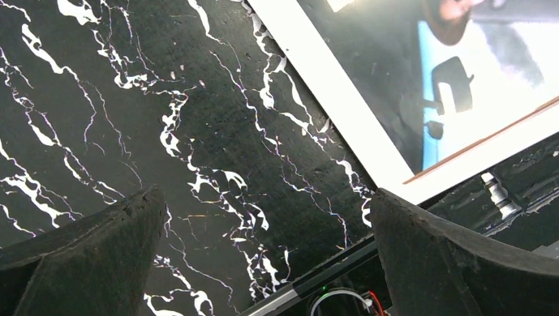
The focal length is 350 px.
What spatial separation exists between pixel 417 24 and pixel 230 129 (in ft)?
0.67

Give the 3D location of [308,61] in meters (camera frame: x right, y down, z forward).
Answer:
(0.028, -0.091, 0.331)

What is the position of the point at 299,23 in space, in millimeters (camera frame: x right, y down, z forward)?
(19, -124, 321)

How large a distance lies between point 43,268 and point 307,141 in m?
0.30

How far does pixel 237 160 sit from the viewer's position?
35.6cm

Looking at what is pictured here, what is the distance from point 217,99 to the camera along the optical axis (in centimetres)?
33.8

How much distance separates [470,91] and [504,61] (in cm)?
4.1

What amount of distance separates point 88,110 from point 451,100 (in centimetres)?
35.7

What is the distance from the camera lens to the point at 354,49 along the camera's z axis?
33.1cm

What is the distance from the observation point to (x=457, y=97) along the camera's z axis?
347mm

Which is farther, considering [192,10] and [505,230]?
[505,230]

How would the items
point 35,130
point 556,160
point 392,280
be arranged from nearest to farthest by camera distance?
point 392,280
point 35,130
point 556,160

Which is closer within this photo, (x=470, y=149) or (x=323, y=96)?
(x=323, y=96)

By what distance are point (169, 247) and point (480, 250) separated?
1.148 ft

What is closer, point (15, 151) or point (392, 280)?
point (392, 280)

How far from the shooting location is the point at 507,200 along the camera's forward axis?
385mm

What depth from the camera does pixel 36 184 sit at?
1.157 feet

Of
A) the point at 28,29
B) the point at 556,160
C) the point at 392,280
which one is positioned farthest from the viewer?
the point at 556,160

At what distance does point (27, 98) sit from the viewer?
1.078 feet

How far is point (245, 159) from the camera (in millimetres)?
356

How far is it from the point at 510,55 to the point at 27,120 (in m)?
0.47

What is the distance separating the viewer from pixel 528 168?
0.38 m

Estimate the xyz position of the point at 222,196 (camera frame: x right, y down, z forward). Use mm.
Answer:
(-59, 40, 366)
